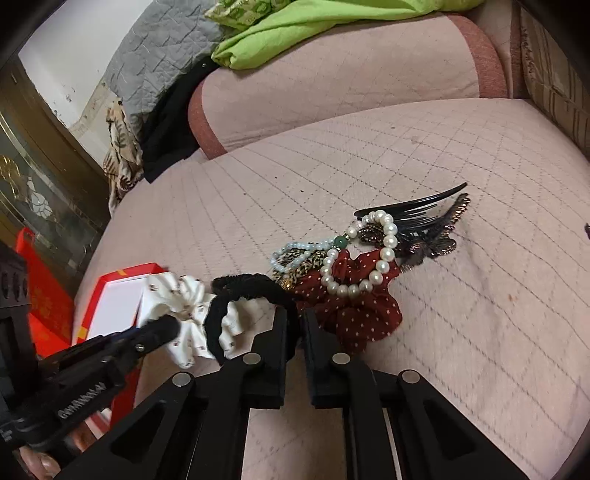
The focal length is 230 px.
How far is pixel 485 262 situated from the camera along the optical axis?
0.433 feet

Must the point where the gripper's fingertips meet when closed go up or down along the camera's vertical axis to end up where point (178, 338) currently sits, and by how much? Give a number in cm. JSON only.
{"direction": "down", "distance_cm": 2.7}

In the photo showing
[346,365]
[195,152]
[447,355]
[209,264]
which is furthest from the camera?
[195,152]

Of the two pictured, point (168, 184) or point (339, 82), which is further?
point (168, 184)

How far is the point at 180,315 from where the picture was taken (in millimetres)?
160

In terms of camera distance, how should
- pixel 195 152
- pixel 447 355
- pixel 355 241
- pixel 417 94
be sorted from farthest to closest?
1. pixel 195 152
2. pixel 417 94
3. pixel 355 241
4. pixel 447 355

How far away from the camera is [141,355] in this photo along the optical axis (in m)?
0.117

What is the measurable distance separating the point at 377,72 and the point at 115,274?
2.096 feet

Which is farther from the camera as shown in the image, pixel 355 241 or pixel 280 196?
pixel 280 196

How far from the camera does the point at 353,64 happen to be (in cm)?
30.5

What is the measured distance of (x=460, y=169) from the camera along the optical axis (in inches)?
7.32

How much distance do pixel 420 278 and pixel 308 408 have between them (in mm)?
128

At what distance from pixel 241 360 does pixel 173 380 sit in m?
0.027

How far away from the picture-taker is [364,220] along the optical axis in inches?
6.97

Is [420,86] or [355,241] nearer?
[355,241]

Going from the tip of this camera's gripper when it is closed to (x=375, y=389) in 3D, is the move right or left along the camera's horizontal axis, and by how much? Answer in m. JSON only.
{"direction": "right", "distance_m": 0.026}

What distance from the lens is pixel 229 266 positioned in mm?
253

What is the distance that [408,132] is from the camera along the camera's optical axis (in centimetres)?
25.7

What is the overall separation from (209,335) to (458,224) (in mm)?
212

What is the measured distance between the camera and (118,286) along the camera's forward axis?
0.351 metres

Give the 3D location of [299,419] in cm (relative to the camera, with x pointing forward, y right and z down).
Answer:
(13.4, 0.5, 11.9)

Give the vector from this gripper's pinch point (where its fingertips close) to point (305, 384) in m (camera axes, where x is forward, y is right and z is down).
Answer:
(0.020, 0.009, 0.059)

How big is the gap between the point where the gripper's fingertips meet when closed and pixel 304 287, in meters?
0.049

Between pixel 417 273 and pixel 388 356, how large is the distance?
0.224ft

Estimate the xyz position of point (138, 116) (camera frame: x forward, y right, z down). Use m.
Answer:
(0.543, -0.535, -0.482)

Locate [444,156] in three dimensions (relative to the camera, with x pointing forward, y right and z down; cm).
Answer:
(20.6, 18.1, -11.8)

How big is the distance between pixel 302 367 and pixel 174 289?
0.392ft
